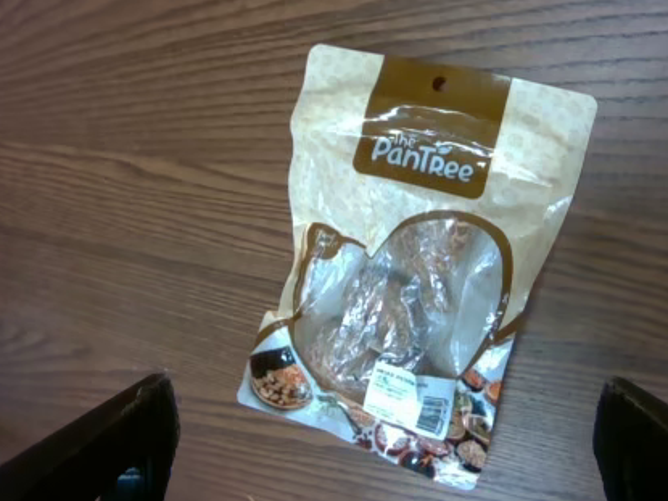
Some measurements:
fingertips to the bag @ (440,157), forward component along the approach axis only (millimeters)?
=> 187
Where does the small white label @ (408,400) sit, left or right, with respect to the gripper?
=> right
lateral offset of the bag @ (440,157) from the gripper fingers (millimeters)? Positive means right.
=> 28
would 100 mm of forward travel leave the gripper short of the small white label @ (408,400)
Write 1 for yes and 0 for no.
=> 1
